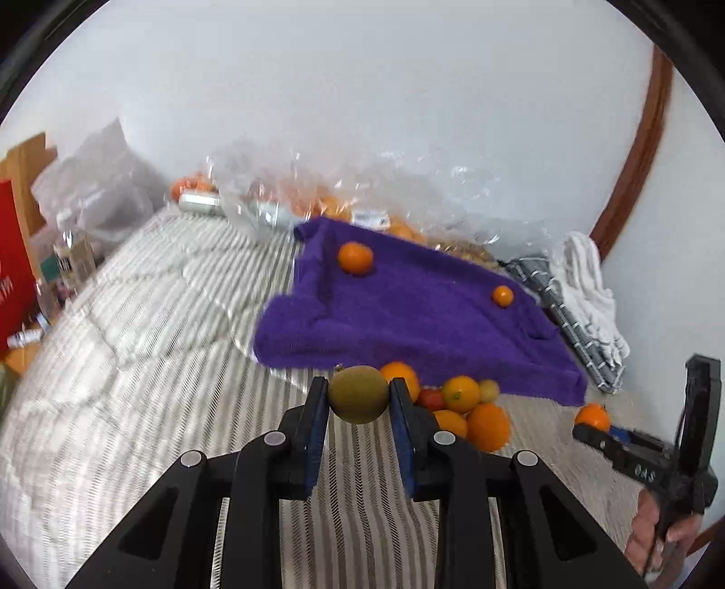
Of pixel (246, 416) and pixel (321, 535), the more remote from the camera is pixel (246, 416).
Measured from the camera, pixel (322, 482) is 14.2 cm away.
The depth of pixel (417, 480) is 6.5 cm.
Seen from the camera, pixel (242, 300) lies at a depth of 23.7 cm.
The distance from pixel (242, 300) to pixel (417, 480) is 21.8 cm.
